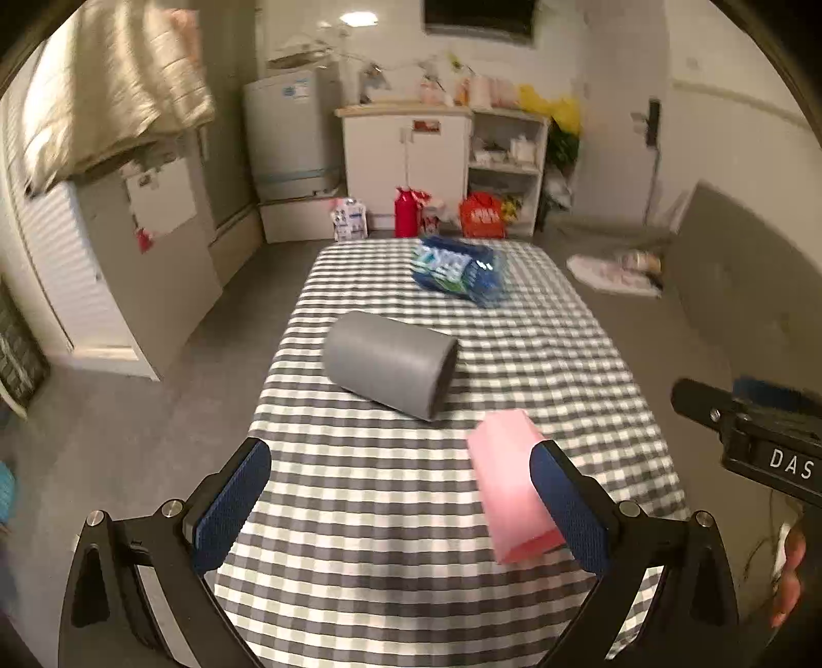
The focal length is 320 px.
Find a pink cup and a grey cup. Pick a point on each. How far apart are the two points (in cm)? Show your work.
Pink cup: pixel (510, 493), depth ≈ 16.4 cm
Grey cup: pixel (390, 370), depth ≈ 23.6 cm
Difference in the image plane ≈ 10.0 cm
Depth difference = 23.6 - 16.4 = 7.2 cm
Total distance = √(difference in the image plane² + depth difference²) = √(10.0² + 7.2²) = 12.3 cm
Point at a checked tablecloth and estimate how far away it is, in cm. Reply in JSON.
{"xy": [411, 514], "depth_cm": 20.7}
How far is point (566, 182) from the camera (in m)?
1.77
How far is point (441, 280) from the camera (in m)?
0.38
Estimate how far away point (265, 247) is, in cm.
181.3
